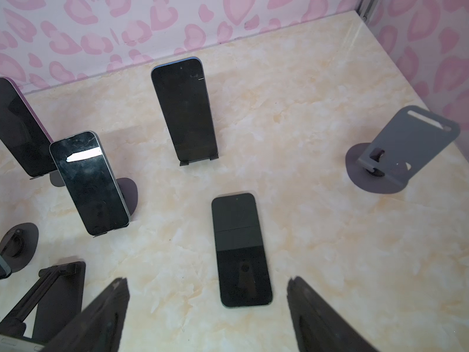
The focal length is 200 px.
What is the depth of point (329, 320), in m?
0.07
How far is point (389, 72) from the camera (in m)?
0.37
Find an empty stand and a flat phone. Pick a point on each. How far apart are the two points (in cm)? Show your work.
Empty stand: pixel (401, 146), depth ≈ 24.4 cm
Flat phone: pixel (241, 250), depth ≈ 28.4 cm
Gap in the image plane ≈ 23.4 cm
Depth gap = 28.4 - 24.4 = 4.0 cm
Straight-line distance = sqrt(gap in the image plane^2 + depth gap^2) = sqrt(23.4^2 + 4.0^2) = 23.7 cm
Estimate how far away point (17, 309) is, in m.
0.25
